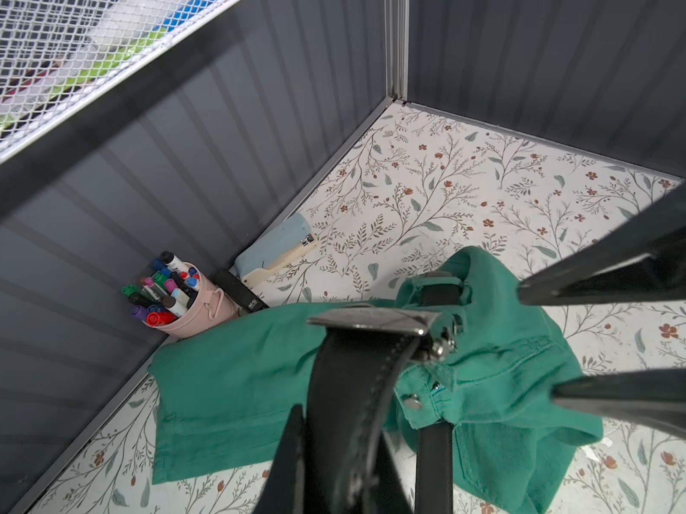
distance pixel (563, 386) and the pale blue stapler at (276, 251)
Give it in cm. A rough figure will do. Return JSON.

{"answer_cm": 43}

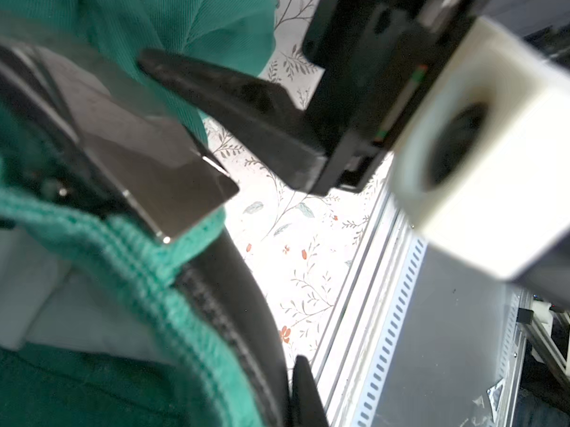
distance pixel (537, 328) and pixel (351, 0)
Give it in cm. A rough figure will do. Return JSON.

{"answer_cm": 87}

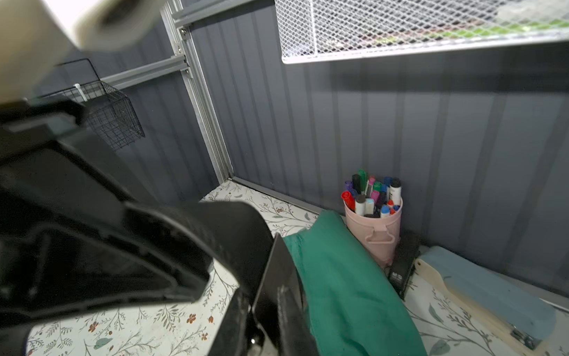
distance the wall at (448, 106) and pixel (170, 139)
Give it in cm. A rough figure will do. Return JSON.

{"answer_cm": 65}

